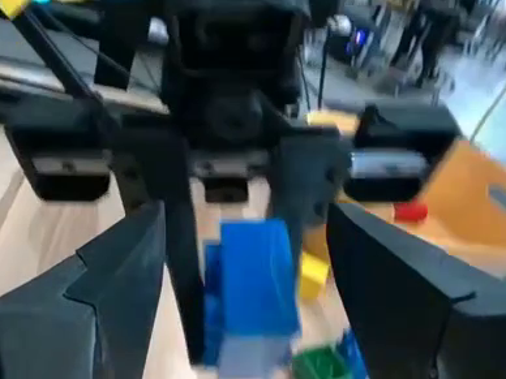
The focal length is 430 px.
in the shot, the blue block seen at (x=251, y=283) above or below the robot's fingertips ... below
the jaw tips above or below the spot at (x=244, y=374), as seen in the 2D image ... above
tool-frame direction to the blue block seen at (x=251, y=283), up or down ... down
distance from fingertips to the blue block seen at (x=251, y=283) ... 2.8 cm
